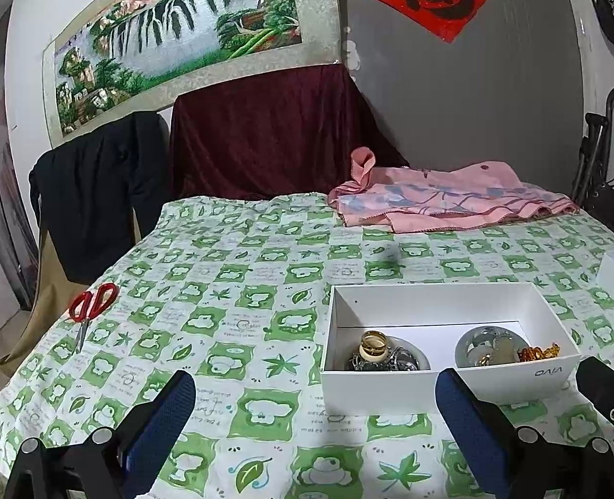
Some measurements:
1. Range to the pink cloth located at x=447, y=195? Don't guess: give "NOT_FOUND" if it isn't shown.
49.7 centimeters
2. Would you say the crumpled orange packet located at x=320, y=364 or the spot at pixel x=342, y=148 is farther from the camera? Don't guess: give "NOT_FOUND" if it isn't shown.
NOT_FOUND
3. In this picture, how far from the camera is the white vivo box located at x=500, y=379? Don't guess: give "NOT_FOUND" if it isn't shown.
14.5 centimeters
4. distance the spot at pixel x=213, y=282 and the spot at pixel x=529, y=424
35.8 centimeters
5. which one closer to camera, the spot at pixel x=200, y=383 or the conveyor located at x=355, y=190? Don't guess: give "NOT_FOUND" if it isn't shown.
NOT_FOUND
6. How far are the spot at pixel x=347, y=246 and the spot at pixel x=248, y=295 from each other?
15.4 centimeters
